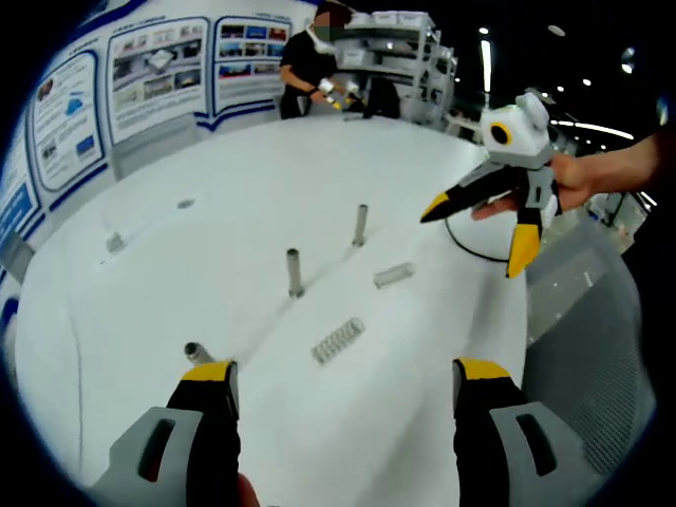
In this photo, of the spot at [500, 257] and the spot at [477, 314], the one closer to the camera is the spot at [477, 314].
From the lens, the spot at [311, 252] is about eleven inches away.
The 3D distance between the spot at [477, 314] and the spot at [424, 396] comes to five inches.
A string stretched from the spot at [380, 342] to the spot at [157, 325] would measure ten inches.
The camera sees the spot at [445, 406] at a depth of six inches.
The range from the camera to the spot at [424, 396] is six inches.
